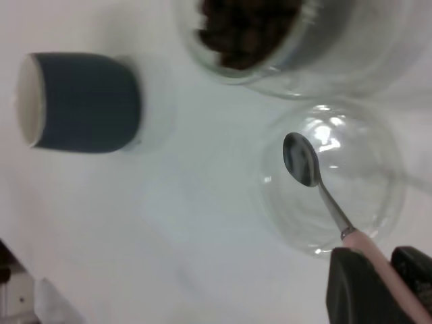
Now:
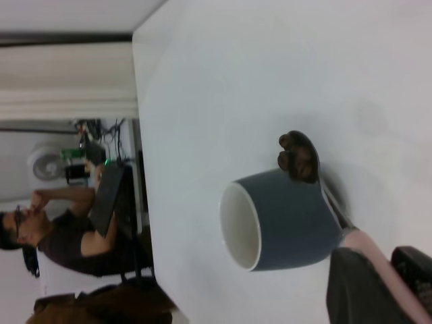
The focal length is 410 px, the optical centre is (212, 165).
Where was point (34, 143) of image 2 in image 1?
out of view
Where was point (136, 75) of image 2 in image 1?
out of view
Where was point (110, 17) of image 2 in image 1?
out of view
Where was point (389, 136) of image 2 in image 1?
[180, 23]
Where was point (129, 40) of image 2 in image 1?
out of view
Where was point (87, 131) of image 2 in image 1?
out of view
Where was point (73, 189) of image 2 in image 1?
out of view
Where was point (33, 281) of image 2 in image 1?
out of view
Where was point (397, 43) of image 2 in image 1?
out of view
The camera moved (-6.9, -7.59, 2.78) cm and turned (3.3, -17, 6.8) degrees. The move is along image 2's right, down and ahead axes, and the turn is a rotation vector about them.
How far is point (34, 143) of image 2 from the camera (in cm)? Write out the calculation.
Same point in image 1: out of view, so can't triangulate
Estimated depth ≈ 250.0 cm
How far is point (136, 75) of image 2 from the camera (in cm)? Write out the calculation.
Same point in image 1: out of view, so can't triangulate
Estimated depth ≈ 91.6 cm
